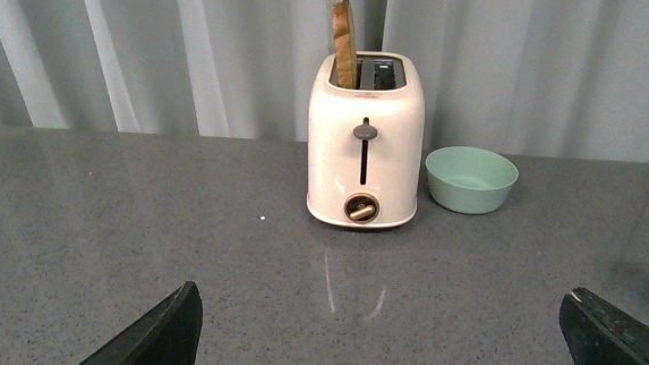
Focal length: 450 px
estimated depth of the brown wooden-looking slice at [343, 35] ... 0.504m
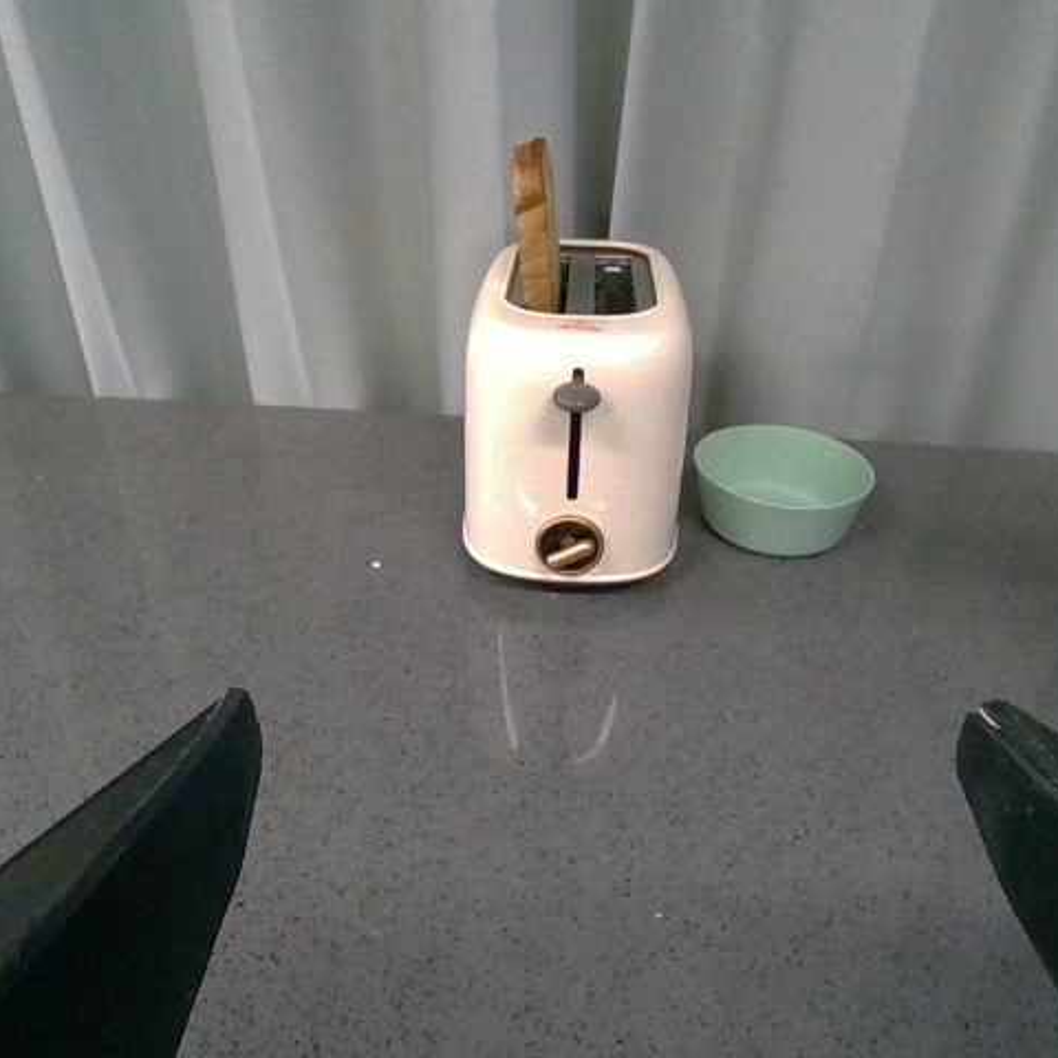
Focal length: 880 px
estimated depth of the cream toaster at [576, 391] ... 0.448m
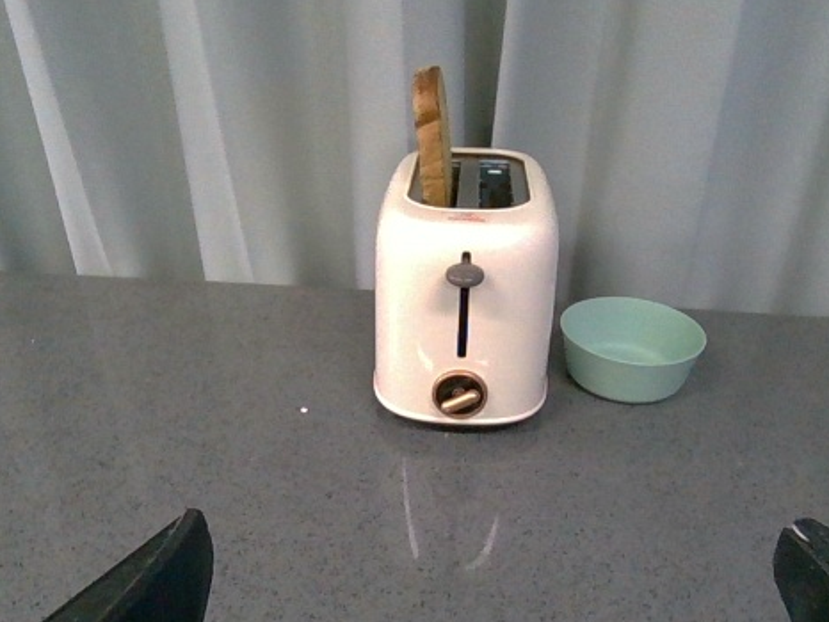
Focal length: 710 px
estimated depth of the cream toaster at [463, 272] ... 0.445m
